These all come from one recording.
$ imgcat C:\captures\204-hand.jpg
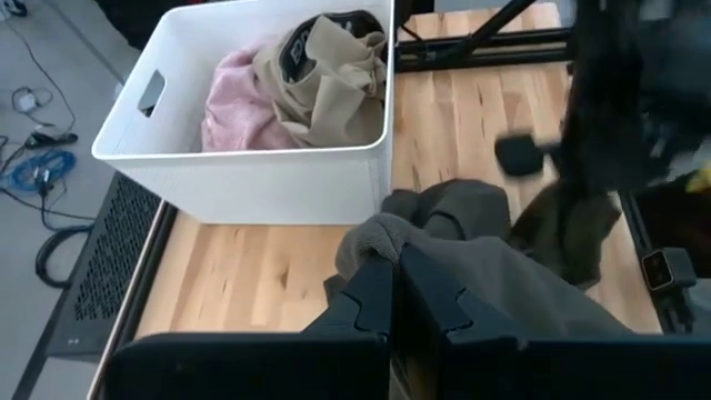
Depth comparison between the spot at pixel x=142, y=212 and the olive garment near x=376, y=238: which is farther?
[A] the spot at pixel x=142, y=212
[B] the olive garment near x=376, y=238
A
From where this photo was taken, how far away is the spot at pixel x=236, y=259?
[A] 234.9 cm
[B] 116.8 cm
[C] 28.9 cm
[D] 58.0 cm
D
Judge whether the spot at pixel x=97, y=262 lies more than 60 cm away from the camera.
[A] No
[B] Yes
B
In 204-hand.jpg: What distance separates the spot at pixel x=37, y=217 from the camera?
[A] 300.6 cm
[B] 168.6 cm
B
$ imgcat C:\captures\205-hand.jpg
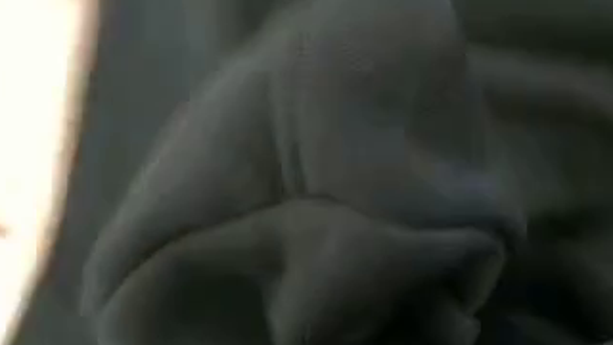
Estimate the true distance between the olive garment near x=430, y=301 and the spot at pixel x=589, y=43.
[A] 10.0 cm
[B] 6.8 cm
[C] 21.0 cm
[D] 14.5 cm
B
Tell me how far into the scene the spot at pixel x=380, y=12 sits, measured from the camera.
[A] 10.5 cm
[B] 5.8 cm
A
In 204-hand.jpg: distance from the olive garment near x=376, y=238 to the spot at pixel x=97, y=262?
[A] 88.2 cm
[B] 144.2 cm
A
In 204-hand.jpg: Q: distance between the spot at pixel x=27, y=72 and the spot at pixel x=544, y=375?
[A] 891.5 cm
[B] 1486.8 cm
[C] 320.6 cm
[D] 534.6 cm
C
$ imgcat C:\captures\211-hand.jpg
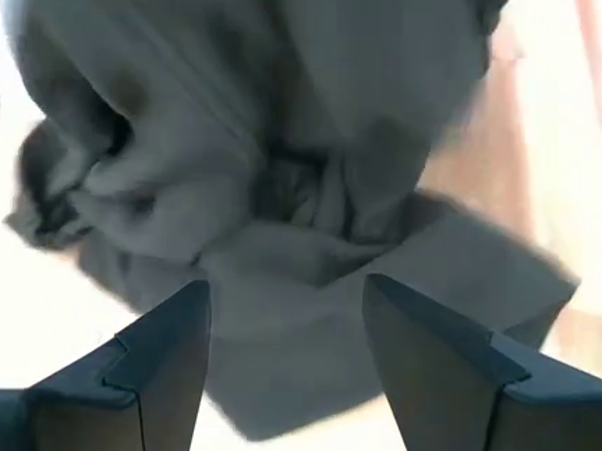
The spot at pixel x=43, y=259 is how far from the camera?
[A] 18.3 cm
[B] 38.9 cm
B
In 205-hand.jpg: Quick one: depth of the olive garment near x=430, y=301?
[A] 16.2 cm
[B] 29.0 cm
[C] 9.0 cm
C
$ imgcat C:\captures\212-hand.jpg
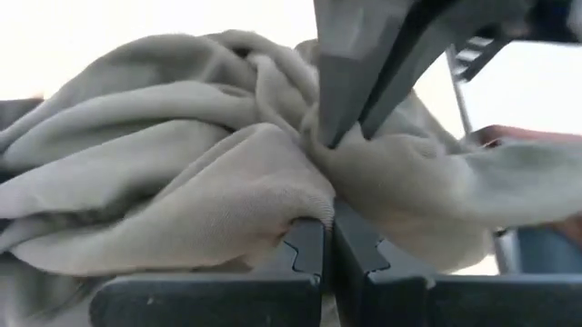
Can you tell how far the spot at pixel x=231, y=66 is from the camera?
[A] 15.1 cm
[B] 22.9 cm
A
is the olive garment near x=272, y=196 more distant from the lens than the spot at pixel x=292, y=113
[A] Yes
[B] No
B
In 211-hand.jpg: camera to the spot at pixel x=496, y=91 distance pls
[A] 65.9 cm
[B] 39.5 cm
B
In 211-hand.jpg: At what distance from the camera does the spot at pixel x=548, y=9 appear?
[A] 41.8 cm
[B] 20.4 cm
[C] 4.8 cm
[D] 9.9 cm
A
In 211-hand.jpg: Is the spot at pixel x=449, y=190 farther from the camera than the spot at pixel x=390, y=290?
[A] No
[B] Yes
B
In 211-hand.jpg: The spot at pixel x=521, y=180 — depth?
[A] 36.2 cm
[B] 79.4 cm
A
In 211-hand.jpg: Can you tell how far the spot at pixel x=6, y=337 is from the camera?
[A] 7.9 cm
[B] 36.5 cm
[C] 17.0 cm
B
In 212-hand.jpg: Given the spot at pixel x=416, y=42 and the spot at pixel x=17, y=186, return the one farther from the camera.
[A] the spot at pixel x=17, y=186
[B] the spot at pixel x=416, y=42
A
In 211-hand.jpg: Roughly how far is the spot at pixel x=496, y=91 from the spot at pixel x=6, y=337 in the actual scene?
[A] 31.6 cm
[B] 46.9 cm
B
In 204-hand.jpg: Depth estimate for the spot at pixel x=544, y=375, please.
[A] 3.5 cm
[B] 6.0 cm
A
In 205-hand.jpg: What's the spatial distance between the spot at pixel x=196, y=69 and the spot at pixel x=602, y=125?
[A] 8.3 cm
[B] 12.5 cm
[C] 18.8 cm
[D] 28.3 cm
B
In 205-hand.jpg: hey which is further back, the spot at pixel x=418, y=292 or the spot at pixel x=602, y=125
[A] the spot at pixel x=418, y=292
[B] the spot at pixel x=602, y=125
B
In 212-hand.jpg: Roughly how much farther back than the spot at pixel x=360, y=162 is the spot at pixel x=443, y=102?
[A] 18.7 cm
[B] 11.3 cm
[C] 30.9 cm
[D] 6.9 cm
C
